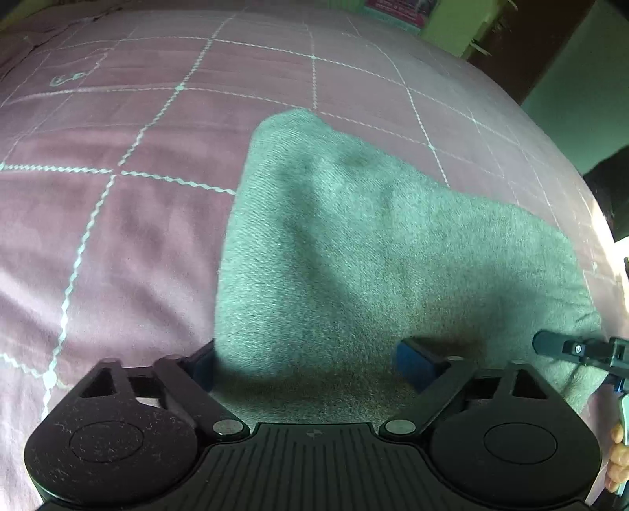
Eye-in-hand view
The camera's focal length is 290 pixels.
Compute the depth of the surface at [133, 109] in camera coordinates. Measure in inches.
8

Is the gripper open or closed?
The gripper is open.

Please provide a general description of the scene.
A folded, greyish-green cloth lies on a mauve-pink fabric surface patterned with pale stitched lines. Black gripper parts extend across the bottom of the view, and some fingertips are visible at the lower right edge. In the background, there are green areas and a dark brown area.

